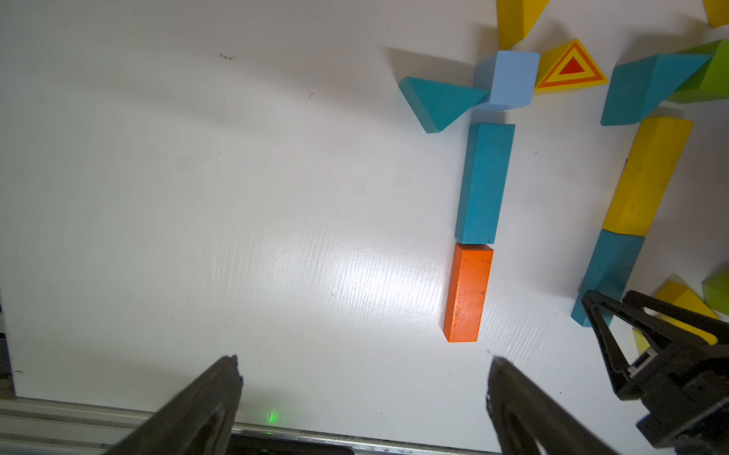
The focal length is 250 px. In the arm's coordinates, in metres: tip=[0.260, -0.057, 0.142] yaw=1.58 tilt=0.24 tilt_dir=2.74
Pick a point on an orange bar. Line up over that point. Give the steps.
Orange bar: at (469, 272)
Where the gripper would land: (349, 247)
Error right in the picture ≈ 0.103 m
Error up in the picture ≈ -0.020 m
Picture right, in the arm's axes = (cos(yaw), sin(yaw)) = (cos(1.58), sin(1.58)) = (-0.009, 1.000)
Picture up, in the arm's axes = (-sin(yaw), cos(yaw)) = (-1.000, -0.009)
Move = error right × picture right + error up × picture up = 0.103 × (-0.009, 1.000) + (-0.020) × (-1.000, -0.009) = (0.019, 0.103) m
New position = tip + move = (0.260, -0.057) + (0.019, 0.103) = (0.279, 0.046) m
Distance to move = √(0.019² + 0.103²) = 0.105 m
Lined up to begin with (within 0.02 m)? 0.105 ≥ 0.02, so no
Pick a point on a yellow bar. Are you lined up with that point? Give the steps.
Yellow bar: at (661, 136)
Where the gripper would land: (349, 247)
Error right in the picture ≈ 0.249 m
Error up in the picture ≈ 0.086 m
Picture right, in the arm's axes = (cos(yaw), sin(yaw)) = (cos(1.58), sin(1.58)) = (-0.009, 1.000)
Picture up, in the arm's axes = (-sin(yaw), cos(yaw)) = (-1.000, -0.009)
Move = error right × picture right + error up × picture up = 0.249 × (-0.009, 1.000) + 0.086 × (-1.000, -0.009) = (-0.088, 0.248) m
New position = tip + move = (0.260, -0.057) + (-0.088, 0.248) = (0.172, 0.191) m
Distance to move = √((-0.088)² + 0.248²) = 0.263 m
Lined up (within 0.02 m)? 0.263 ≥ 0.02, so no
